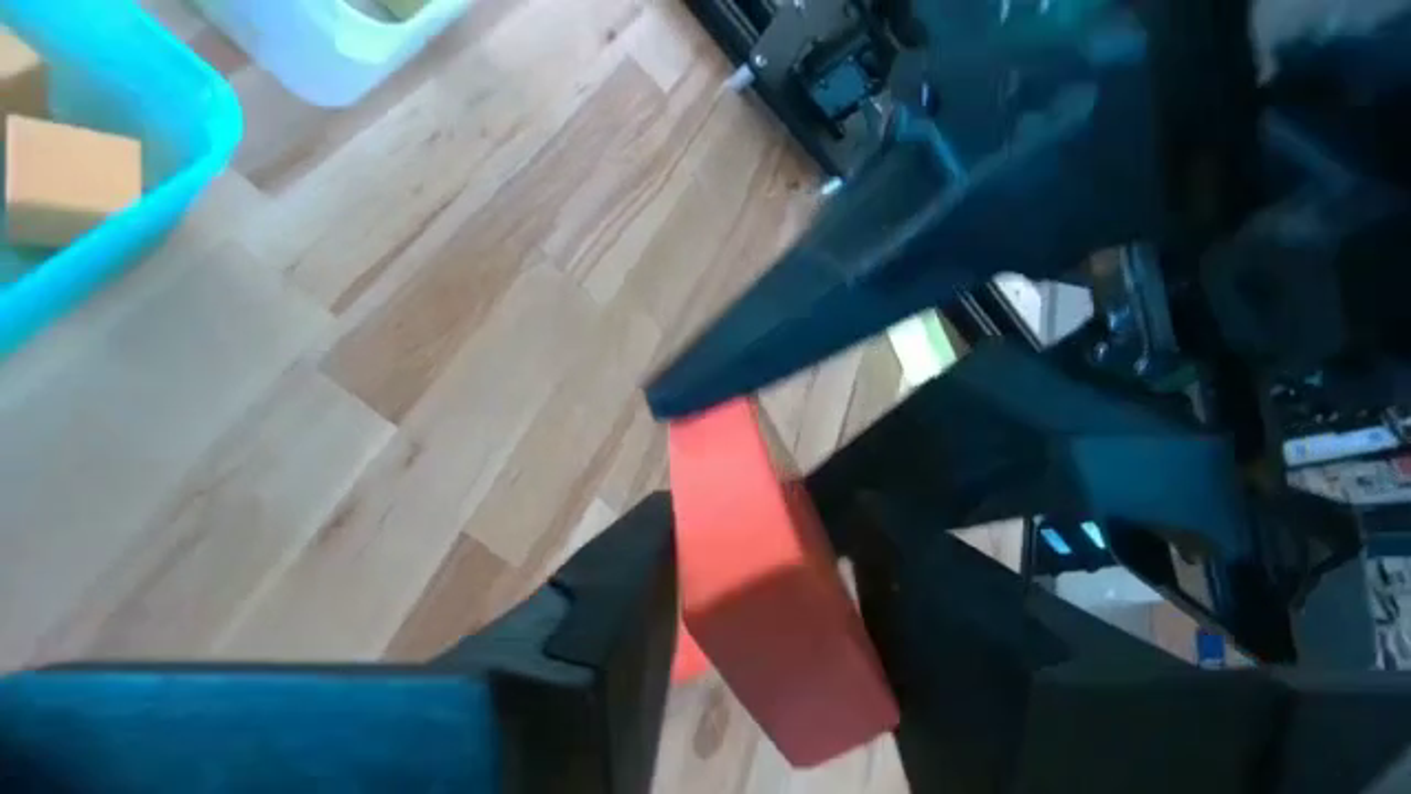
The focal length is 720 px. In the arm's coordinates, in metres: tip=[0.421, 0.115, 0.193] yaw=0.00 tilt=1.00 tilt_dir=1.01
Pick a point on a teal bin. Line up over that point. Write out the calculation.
Teal bin: at (135, 87)
Where the gripper would land: (370, 650)
Offset right in the picture ~ -0.116 m
Offset up in the picture ~ 0.155 m
Picture right, in the arm's axes = (cos(yaw), sin(yaw)) = (cos(0.00), sin(0.00)) = (1.000, 0.000)
Picture up, in the arm's axes = (-sin(yaw), cos(yaw)) = (0.000, 1.000)
Move = offset right * picture right + offset up * picture up = -0.116 * (1.000, 0.000) + 0.155 * (0.000, 1.000) = (-0.116, 0.155) m
New position = tip + move = (0.421, 0.115) + (-0.116, 0.155) = (0.305, 0.270) m
Length of the move = sqrt((-0.116)**2 + 0.155**2) = 0.194 m
Already lined up (within 0.02 m)? 0.194 >= 0.02, so no
